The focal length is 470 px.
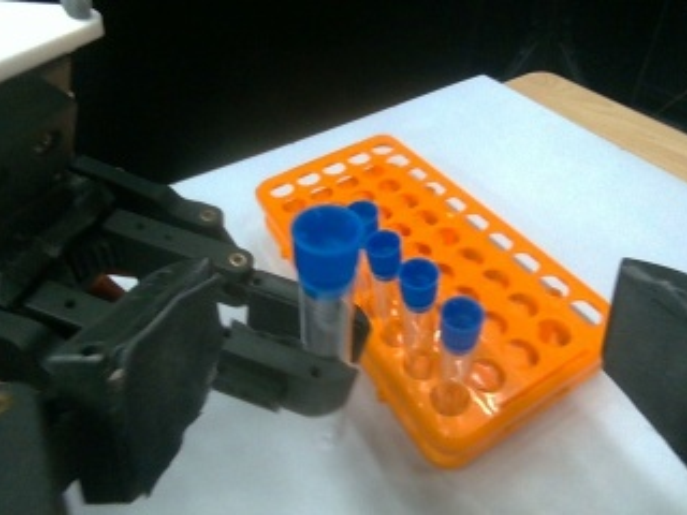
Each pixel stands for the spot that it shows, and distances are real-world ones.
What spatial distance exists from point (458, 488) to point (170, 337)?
0.214 metres

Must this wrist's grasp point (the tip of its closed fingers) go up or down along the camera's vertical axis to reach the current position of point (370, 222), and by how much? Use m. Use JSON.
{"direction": "up", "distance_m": 0.022}

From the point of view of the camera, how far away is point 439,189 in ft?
1.231

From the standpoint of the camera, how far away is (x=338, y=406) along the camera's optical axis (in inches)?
5.36

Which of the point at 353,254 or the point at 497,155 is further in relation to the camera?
the point at 497,155

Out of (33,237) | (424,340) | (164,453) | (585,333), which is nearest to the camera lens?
(164,453)

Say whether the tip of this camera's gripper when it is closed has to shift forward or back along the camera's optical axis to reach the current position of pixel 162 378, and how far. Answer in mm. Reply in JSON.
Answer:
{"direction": "back", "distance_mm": 46}

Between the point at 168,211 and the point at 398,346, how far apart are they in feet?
0.442

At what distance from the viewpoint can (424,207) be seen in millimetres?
318

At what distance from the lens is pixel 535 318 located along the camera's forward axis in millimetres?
243

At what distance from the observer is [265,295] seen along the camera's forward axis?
0.142 meters

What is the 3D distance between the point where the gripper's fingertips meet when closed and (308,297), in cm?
2.3

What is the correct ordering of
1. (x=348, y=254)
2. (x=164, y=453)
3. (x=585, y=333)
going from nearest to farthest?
(x=164, y=453) → (x=348, y=254) → (x=585, y=333)

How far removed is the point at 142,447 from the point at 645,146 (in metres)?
0.518

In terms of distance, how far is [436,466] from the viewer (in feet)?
0.756

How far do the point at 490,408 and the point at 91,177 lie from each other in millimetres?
188

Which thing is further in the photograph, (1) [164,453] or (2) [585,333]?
(2) [585,333]

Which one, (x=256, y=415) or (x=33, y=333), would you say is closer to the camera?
(x=33, y=333)

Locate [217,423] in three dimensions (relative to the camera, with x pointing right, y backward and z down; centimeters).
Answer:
(-7.3, -27.7, 9.8)

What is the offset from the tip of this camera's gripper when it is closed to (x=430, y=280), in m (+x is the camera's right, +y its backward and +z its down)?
(0.020, -0.068, 0.002)

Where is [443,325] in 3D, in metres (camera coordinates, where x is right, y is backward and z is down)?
(0.036, -0.169, 0.025)

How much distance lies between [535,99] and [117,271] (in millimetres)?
509

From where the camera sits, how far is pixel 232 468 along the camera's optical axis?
0.257 m

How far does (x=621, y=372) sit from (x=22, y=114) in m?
0.163

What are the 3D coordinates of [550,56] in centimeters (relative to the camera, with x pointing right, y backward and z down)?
(63.2, -138.7, -61.2)

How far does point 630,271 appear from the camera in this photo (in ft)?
0.266

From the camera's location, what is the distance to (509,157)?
42.6cm
